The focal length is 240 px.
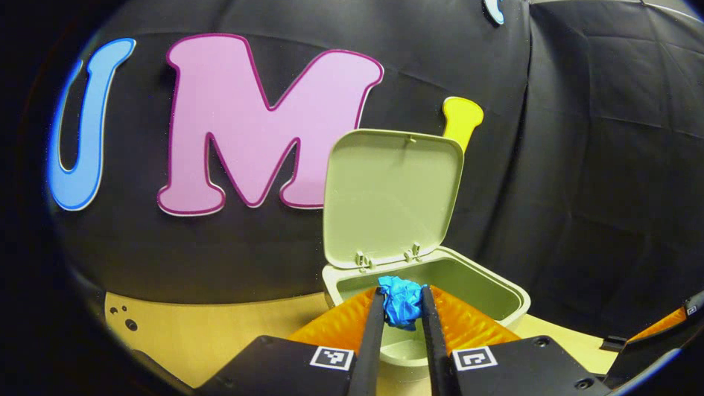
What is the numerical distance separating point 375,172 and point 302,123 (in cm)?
16.4

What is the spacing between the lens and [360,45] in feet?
1.10

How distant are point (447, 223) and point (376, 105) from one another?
268mm

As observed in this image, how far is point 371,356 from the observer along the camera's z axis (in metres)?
0.07

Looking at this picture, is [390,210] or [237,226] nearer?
[390,210]

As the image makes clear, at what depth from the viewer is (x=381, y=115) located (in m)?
0.42

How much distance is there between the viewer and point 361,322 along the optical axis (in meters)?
0.10

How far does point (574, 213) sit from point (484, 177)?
416 mm

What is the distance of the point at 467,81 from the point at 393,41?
26.3 cm

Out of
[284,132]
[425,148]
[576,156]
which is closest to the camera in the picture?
[425,148]

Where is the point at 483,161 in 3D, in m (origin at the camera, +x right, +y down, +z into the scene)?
(0.414, -0.128, 0.663)

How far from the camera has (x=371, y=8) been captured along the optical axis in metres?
0.31

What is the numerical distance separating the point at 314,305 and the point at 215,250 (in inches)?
11.64

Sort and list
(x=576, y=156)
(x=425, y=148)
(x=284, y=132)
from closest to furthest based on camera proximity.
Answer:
(x=425, y=148)
(x=284, y=132)
(x=576, y=156)

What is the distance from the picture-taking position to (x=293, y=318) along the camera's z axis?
0.47 metres

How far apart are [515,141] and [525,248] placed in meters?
0.51

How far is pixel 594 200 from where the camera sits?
1.669 ft

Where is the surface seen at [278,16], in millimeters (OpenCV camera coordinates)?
(-134, -300, 247)

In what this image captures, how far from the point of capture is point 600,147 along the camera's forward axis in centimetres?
48.5

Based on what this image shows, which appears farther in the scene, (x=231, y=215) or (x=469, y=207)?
(x=469, y=207)

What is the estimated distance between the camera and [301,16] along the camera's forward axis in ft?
0.86

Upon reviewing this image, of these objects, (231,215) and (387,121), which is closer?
(231,215)

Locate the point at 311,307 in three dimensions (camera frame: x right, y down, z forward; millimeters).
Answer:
(-112, 301, 525)
